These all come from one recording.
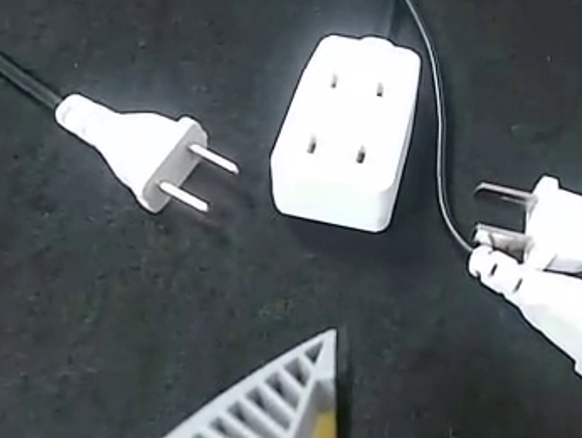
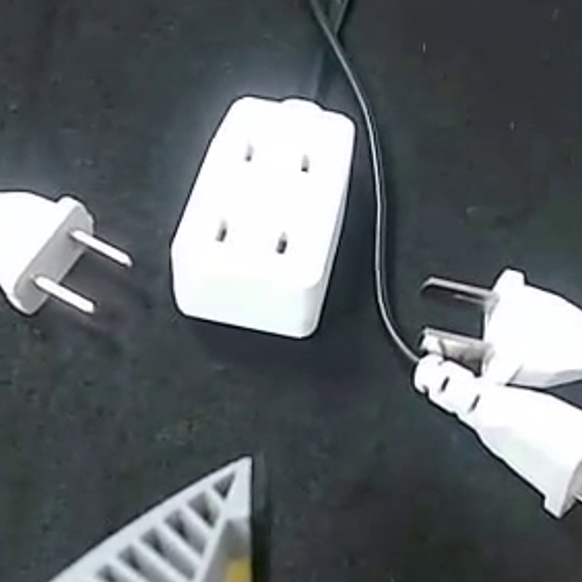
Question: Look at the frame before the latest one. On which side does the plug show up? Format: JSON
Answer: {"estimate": "left"}

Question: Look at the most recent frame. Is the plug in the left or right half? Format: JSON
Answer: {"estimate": "left"}

